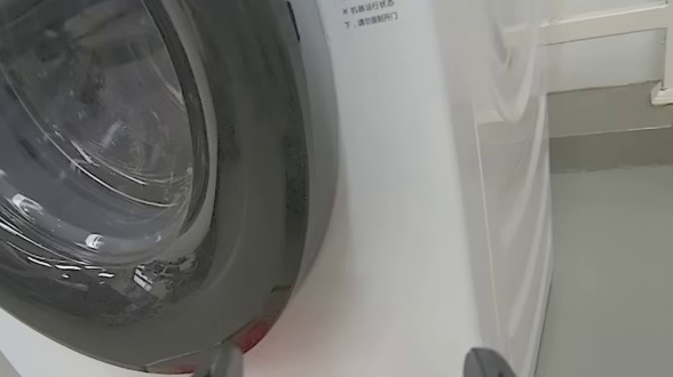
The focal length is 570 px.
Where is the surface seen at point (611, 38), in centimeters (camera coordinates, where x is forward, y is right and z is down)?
(106.4, 49.6, -26.9)

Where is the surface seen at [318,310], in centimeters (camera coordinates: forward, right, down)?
(41.7, -1.4, 9.2)

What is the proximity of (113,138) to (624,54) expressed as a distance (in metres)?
0.945

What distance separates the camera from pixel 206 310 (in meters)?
0.404

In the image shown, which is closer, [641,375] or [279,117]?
[279,117]

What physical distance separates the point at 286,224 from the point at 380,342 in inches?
5.31

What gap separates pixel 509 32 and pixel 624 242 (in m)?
0.501

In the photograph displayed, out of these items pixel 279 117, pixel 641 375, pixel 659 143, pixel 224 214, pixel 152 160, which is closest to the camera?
pixel 279 117

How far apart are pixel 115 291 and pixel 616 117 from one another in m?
0.901

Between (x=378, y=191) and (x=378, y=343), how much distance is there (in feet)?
0.430

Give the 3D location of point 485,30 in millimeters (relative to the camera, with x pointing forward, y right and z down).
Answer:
(384, 96, -102)

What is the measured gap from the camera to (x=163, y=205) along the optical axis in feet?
1.611

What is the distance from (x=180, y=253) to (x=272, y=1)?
0.692 ft

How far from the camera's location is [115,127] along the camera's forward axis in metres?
0.478

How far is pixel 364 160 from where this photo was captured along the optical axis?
0.341 m

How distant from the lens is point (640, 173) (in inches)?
38.05

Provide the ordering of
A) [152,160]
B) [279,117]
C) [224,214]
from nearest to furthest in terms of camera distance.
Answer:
[279,117] → [224,214] → [152,160]

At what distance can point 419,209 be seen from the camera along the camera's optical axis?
0.342m

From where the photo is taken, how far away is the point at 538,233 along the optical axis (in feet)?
2.057

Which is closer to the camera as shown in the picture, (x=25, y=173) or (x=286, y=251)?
(x=286, y=251)

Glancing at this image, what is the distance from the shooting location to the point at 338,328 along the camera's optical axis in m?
0.420

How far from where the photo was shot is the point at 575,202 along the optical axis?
0.944m

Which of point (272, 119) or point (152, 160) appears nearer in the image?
point (272, 119)
